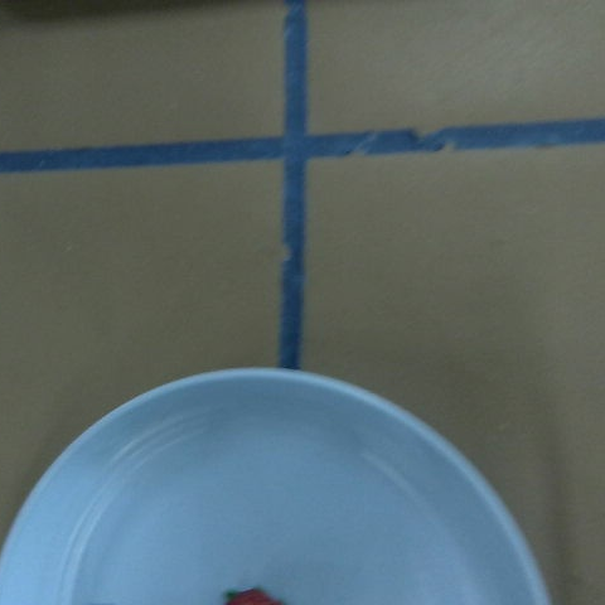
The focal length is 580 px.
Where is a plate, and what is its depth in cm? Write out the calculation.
Pixel: (286, 482)
Edge pixels: (35, 487), (489, 487)
Apparent size = 489 - 35 = 454 px
Real size ≈ 16.3 cm
Depth = focal length · real size / apparent size = 580 · 16.3 / 454 = 20.8 cm
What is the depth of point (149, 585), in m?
0.23
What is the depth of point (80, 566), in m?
0.23
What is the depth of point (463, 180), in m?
0.23
